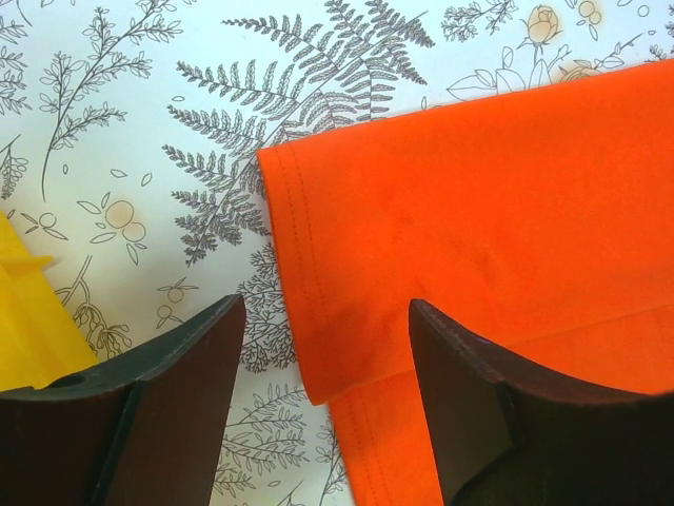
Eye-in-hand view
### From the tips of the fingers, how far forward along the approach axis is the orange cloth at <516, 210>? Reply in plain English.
The along-axis distance from the fingertips to the orange cloth at <516, 210> works out to 7 centimeters.

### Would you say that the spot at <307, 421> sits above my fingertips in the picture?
No.

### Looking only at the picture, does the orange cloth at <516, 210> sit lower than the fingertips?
No.

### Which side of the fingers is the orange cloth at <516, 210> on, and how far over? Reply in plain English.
Centering the tool tip on the orange cloth at <516, 210> calls for a sideways translation of 9 centimeters to the right.

